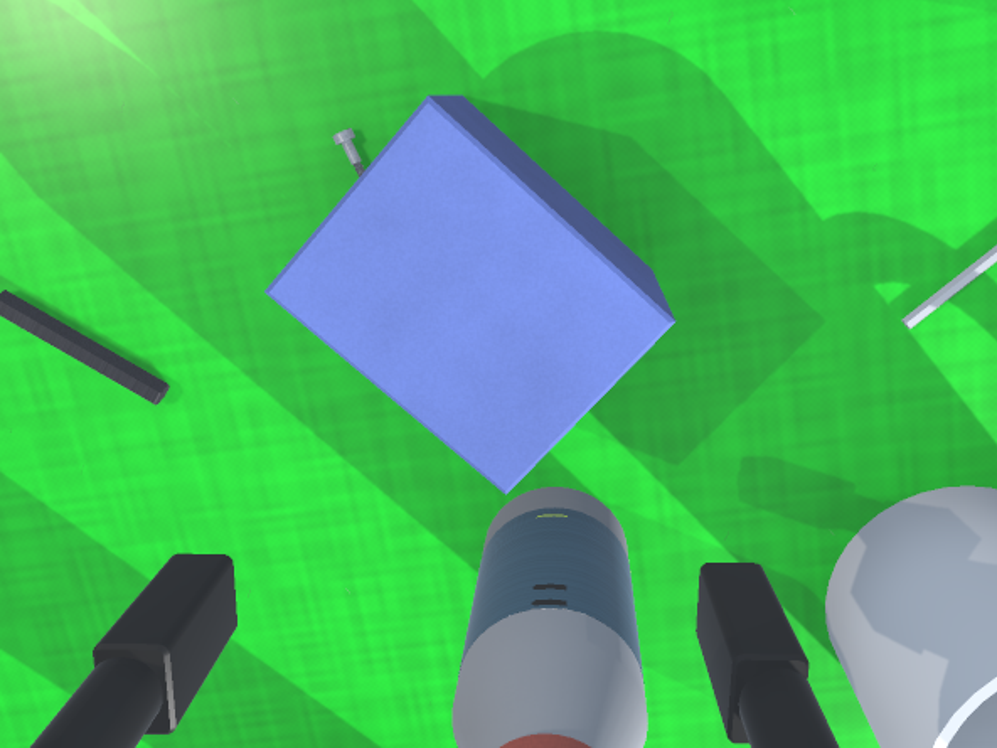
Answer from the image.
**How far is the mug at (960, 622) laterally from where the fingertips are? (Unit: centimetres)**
Right: 11.3 centimetres.

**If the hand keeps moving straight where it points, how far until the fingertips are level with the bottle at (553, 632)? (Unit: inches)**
2.4 inches.

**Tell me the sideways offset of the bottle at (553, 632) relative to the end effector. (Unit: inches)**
Right: 0.5 inches.

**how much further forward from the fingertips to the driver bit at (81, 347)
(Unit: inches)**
5.4 inches.

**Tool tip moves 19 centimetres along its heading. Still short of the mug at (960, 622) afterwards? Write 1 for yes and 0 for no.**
0

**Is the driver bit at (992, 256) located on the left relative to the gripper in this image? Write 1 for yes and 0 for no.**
0

